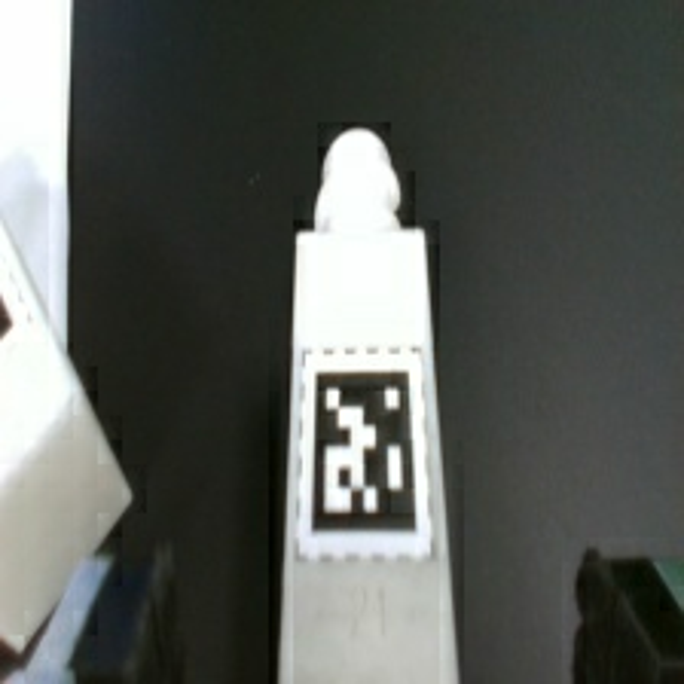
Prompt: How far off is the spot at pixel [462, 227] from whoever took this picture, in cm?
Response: It's about 15.2cm away.

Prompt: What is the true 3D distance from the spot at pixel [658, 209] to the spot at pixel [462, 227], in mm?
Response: About 63mm apart.

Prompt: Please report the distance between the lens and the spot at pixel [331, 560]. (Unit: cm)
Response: 8.7cm, roughly.

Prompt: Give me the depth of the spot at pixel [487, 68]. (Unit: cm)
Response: Depth: 17.6cm.

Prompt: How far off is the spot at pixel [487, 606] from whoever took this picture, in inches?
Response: 4.5in from the camera.

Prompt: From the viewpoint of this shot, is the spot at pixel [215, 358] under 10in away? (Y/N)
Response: Y

